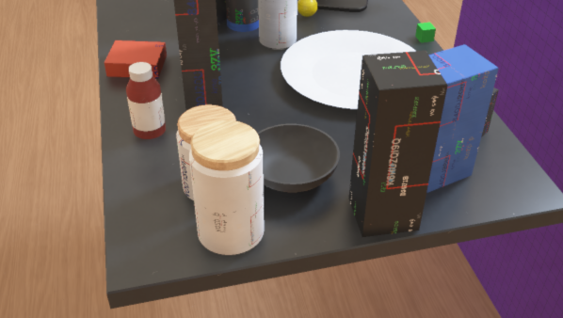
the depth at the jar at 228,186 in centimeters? 70.2 centimetres
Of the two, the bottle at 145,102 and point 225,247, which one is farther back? the bottle at 145,102
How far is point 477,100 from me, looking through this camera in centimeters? 79.5 centimetres
